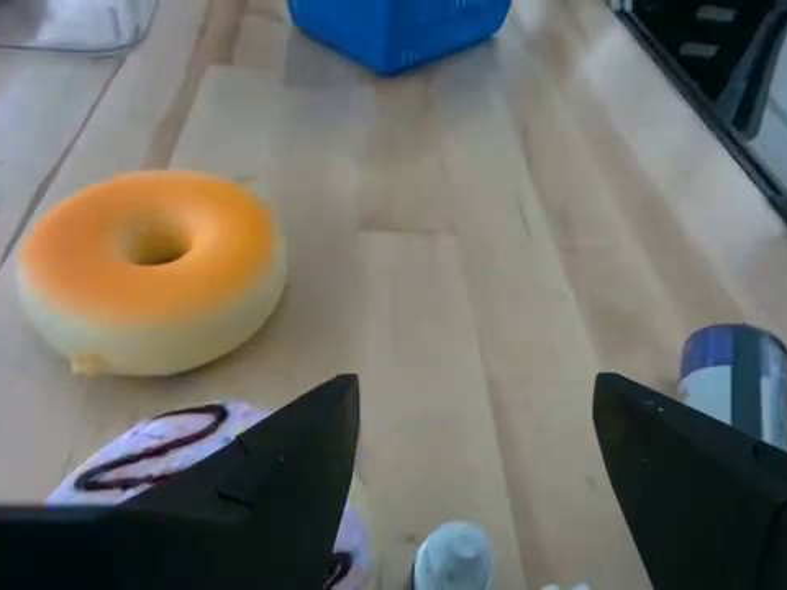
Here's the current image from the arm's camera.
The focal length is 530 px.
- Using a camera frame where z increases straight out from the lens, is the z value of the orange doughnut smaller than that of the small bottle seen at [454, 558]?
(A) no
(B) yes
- (A)
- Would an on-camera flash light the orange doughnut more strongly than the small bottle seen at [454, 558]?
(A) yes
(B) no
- (B)
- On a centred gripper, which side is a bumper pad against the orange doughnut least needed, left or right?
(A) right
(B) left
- (A)
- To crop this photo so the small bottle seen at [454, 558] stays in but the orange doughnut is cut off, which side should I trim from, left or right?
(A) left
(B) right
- (A)
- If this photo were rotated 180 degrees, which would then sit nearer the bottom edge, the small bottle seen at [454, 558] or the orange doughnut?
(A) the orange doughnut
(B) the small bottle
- (A)
